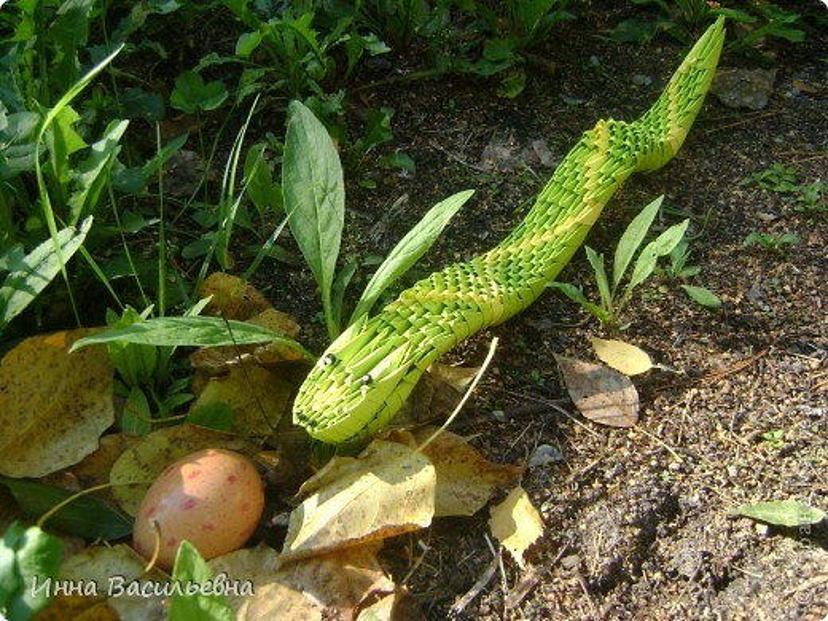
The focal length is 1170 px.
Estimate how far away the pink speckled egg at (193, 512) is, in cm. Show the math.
Endpoints: (136, 512), (263, 511)
Physical size ≈ 5.2 cm
Size in pixels = sqrt((263 - 136)^2 + (512 - 511)^2) = 127 px
Distance from the camera = focal length * physical size / size in pixels = 1170 * 5.2 / 127 = 47.9 cm
